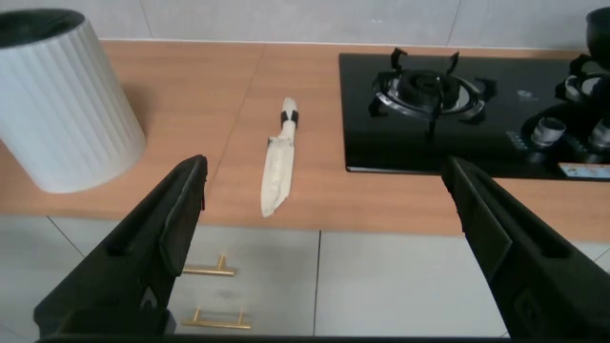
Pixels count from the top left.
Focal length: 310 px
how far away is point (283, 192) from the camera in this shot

41.9 centimeters

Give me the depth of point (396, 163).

47.8 centimeters

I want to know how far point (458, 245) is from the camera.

43.4 centimeters

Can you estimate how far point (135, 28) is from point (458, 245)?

90.2 centimeters

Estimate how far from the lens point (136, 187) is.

43.6 centimeters

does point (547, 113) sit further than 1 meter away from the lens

no

